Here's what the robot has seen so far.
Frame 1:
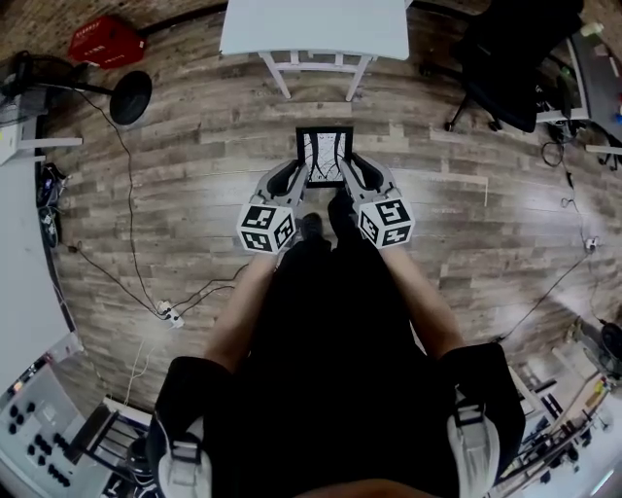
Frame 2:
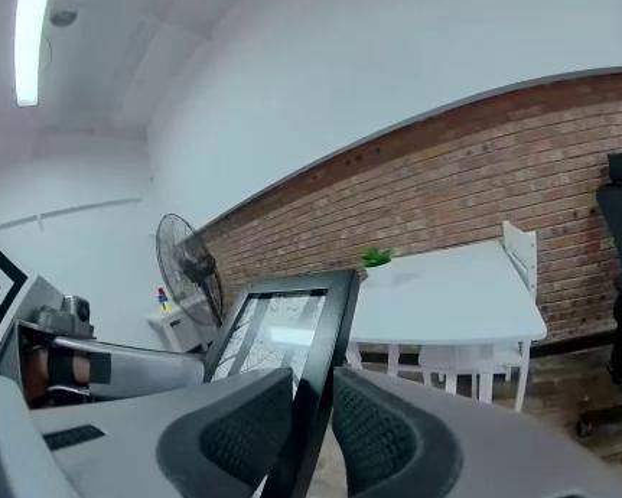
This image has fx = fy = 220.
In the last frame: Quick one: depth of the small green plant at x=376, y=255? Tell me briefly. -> Close to 80.1 centimetres.
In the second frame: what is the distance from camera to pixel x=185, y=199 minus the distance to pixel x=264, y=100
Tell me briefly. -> Depth difference is 85.6 centimetres.
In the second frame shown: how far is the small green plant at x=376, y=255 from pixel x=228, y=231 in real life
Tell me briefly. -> approx 168.6 centimetres
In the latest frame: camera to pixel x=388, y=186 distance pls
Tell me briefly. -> Maybe 119.1 centimetres.
